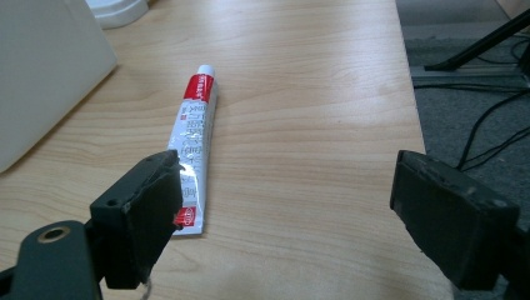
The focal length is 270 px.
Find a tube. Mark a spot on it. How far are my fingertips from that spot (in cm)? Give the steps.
Where the fingertips would meet: at (286, 165), depth ≈ 11.2 cm
Tube: at (194, 144), depth ≈ 15.9 cm
Forward = object depth - fingertip depth = 15.9 - 11.2 = 4.7 cm
Right of the fingertips ≈ -5.0 cm
Down from the fingertips ≈ -1.0 cm
Distance = √(forward² + right² + down²) = √(4.7² + (-5.0)² + (-1.0)²) = 6.9 cm
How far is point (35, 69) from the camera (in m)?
0.20
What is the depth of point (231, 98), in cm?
20.8
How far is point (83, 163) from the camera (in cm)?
18.7
